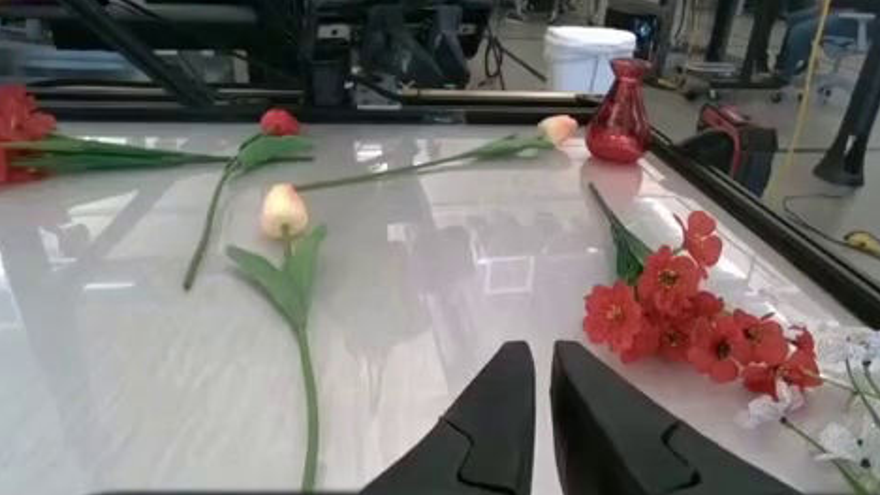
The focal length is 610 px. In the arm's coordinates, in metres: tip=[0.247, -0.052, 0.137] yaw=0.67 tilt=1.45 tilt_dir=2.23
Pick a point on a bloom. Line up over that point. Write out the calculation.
Bloom: pixel (613, 322)
Where the gripper would land: below the picture
Error right in the picture ≈ 0.068 m
Error up in the picture ≈ 0.199 m
Picture right, in the arm's axes = (cos(yaw), sin(yaw)) = (cos(0.67), sin(0.67)) = (0.784, 0.621)
Picture up, in the arm's axes = (-sin(yaw), cos(yaw)) = (-0.621, 0.784)
Move = error right · picture right + error up · picture up = 0.068 · (0.784, 0.621) + 0.199 · (-0.621, 0.784) = (-0.070, 0.198) m
Target = tip + move = (0.247, -0.052) + (-0.070, 0.198) = (0.177, 0.146) m
Distance to move = √((-0.070)² + 0.198²) = 0.210 m
Already lined up (within 0.02 m)? 0.210 ≥ 0.02, so no
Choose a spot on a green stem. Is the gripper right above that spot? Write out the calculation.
Green stem: pixel (204, 241)
Where the gripper would land: below the picture
Error right in the picture ≈ -0.206 m
Error up in the picture ≈ 0.306 m
Picture right, in the arm's axes = (cos(yaw), sin(yaw)) = (cos(0.67), sin(0.67)) = (0.784, 0.621)
Picture up, in the arm's axes = (-sin(yaw), cos(yaw)) = (-0.621, 0.784)
Move = error right · picture right + error up · picture up = -0.206 · (0.784, 0.621) + 0.306 · (-0.621, 0.784) = (-0.352, 0.112) m
Target = tip + move = (0.247, -0.052) + (-0.352, 0.112) = (-0.105, 0.060) m
Distance to move = √((-0.352)² + 0.112²) = 0.369 m
Lined up (within 0.02 m)? 0.369 ≥ 0.02, so no
